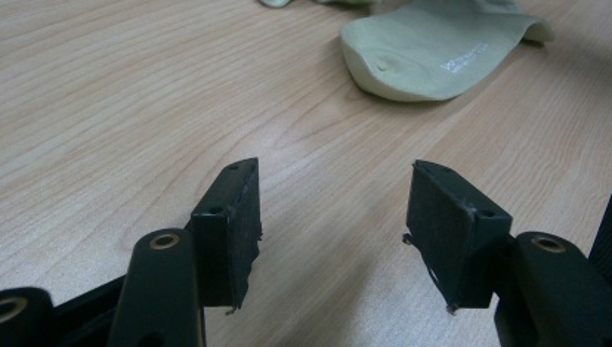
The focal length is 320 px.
(1) Depth of point 340,112 from the viewer? [inches] Reply in plain English.
Solution: It's 6.2 in away.
(2) Depth of point 555,158 from the viewer? [inches] Reply in plain English.
Solution: It's 6.6 in away.
(3) Depth of point 226,143 from the viewer? [inches] Reply in plain English.
Solution: It's 5.3 in away.
(4) Depth of point 586,61 from the viewer? [inches] Reply in plain English.
Solution: It's 9.2 in away.
(5) Depth of point 572,257 from the viewer? [inches] Reply in plain English.
Solution: It's 2.4 in away.
(6) Depth of point 59,12 from the viewer? [inches] Reply in plain English.
Solution: It's 6.3 in away.
(7) does the camera sit more than 2 in from point 438,275
Return a boolean.
Solution: true
(8) How long would a straight line from point 340,112 to point 572,257 be? [inches] Reply in plain English.
Solution: It comes to 4.4 in.
